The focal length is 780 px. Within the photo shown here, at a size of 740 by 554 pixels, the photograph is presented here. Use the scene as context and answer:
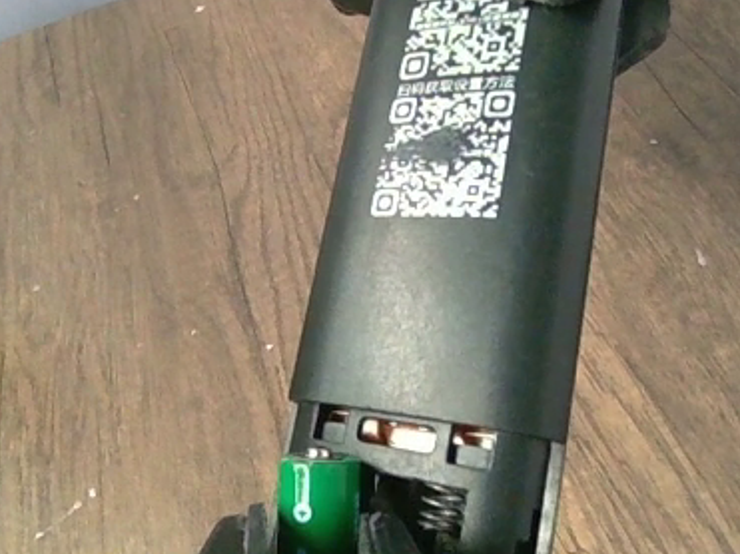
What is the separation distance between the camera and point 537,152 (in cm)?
10.4

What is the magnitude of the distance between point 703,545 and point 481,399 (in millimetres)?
246

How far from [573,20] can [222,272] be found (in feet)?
1.08

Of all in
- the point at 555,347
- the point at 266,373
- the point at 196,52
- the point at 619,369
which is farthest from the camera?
the point at 196,52

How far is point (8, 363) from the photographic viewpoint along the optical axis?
40.6 centimetres

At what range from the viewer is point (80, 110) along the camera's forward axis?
530 mm

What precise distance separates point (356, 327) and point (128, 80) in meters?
0.49

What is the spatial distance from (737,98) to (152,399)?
35.1 centimetres

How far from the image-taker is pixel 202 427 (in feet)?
1.19

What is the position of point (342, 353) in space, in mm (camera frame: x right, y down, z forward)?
(-4, 10, 106)

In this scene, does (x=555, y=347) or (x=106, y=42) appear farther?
(x=106, y=42)

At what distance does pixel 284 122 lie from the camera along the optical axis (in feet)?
1.59

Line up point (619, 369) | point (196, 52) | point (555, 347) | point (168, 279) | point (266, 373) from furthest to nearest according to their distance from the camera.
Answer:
point (196, 52)
point (168, 279)
point (266, 373)
point (619, 369)
point (555, 347)

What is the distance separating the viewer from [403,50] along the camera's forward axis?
118 millimetres

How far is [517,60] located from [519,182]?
0.02m

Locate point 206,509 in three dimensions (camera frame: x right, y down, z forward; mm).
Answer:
(-72, 102, 338)

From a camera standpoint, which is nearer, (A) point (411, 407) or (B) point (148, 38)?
(A) point (411, 407)

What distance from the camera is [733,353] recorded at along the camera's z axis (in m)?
0.34

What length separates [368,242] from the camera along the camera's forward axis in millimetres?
110

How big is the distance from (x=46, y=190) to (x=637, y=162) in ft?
1.16

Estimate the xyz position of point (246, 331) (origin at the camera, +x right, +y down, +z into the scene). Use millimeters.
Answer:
(-63, 28, 393)

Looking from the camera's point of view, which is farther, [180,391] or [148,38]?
[148,38]

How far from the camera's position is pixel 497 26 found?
0.367ft
